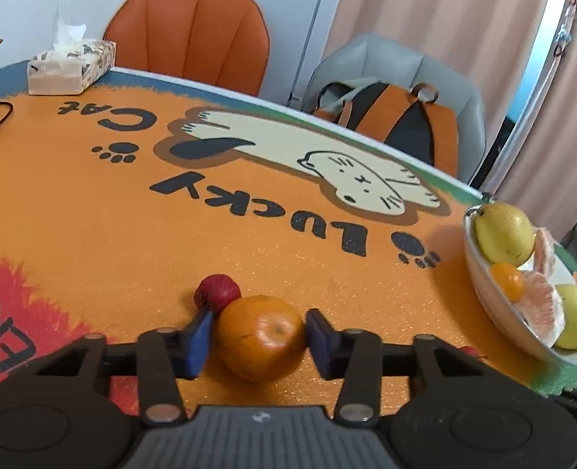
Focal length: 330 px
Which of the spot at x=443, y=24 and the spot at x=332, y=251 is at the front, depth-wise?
The spot at x=332, y=251
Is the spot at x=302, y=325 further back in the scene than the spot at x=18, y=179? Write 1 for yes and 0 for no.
0
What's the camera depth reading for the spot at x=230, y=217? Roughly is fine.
24 centimetres
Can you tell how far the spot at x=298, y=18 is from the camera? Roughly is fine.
86 centimetres
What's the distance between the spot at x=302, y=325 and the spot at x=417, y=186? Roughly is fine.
31 centimetres
